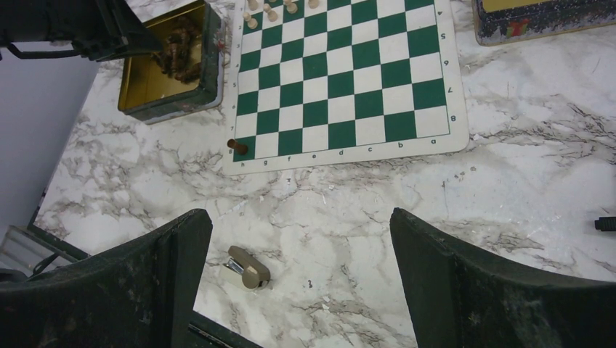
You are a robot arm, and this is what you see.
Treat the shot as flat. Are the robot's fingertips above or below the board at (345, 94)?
below
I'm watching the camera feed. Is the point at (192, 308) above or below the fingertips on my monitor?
below
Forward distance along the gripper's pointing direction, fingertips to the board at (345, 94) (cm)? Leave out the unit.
28
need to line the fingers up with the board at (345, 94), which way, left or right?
right
